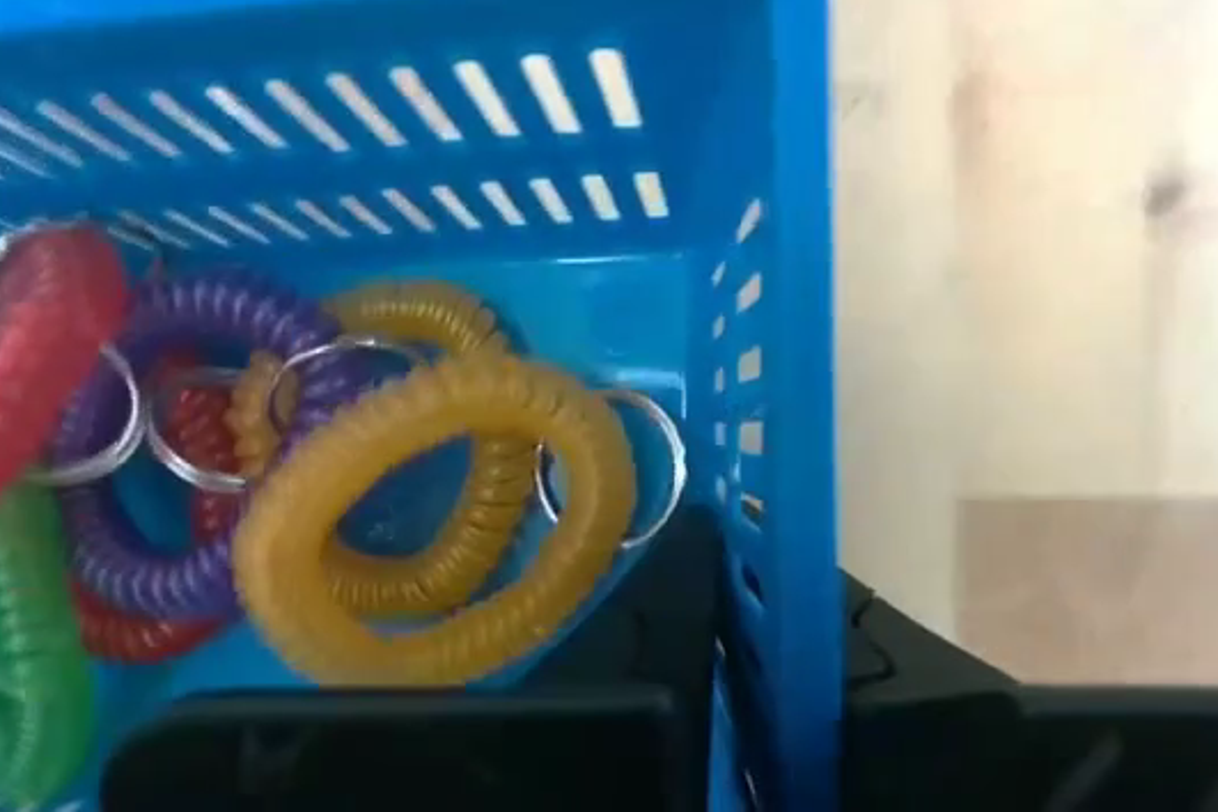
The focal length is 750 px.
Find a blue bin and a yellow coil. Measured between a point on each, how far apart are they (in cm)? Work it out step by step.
Blue bin: at (544, 145), depth ≈ 9.7 cm
Yellow coil: at (489, 395), depth ≈ 10.6 cm
Offset across the image ≈ 3.4 cm
Depth offset = 10.6 - 9.7 = 0.9 cm
Straight-line distance = sqrt(offset across the image^2 + depth offset^2) = sqrt(3.4^2 + 0.9^2) = 3.5 cm
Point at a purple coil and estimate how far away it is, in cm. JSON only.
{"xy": [239, 308], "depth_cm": 11.5}
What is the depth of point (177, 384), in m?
0.119
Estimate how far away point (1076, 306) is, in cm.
11.9
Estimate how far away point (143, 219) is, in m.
0.110
